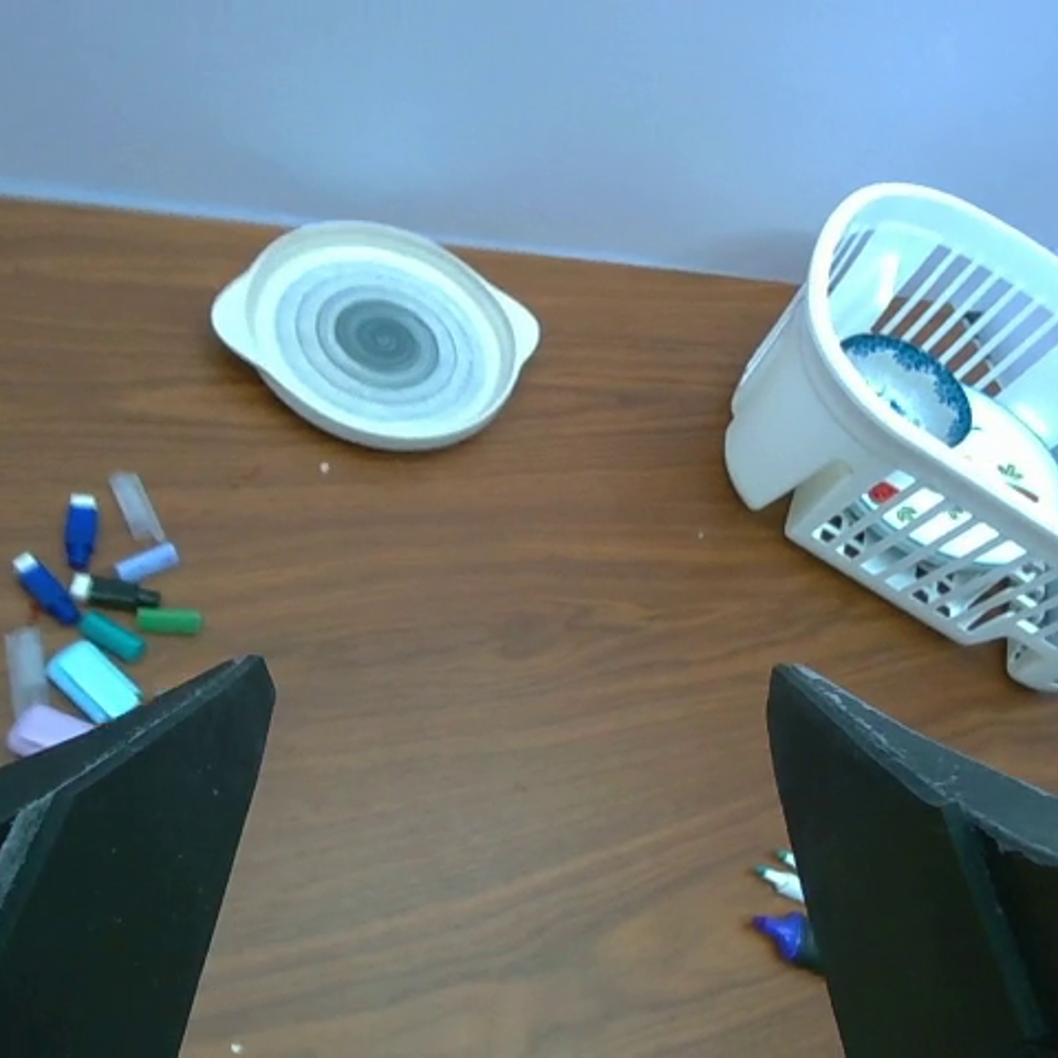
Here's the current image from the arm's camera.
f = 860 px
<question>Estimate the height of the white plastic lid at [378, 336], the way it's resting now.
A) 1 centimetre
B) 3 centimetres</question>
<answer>B</answer>
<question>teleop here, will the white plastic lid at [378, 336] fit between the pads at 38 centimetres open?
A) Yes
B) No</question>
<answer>A</answer>
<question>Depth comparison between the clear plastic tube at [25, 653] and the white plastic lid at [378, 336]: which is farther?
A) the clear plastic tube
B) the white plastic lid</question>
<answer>B</answer>
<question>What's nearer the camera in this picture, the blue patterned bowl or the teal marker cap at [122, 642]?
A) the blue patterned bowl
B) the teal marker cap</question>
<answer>B</answer>
